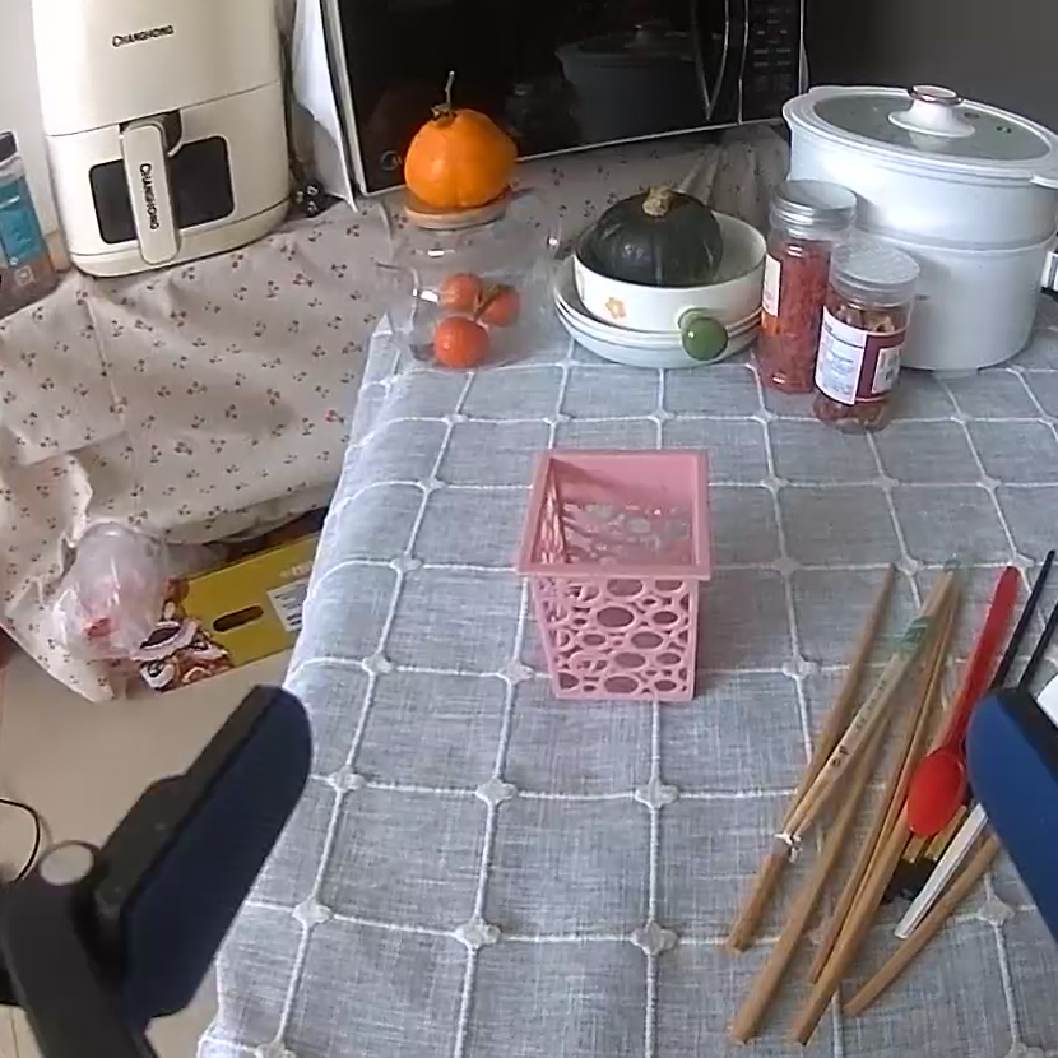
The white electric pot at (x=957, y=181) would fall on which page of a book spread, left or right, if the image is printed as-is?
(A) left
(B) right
B

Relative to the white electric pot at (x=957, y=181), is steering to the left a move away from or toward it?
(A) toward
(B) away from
B

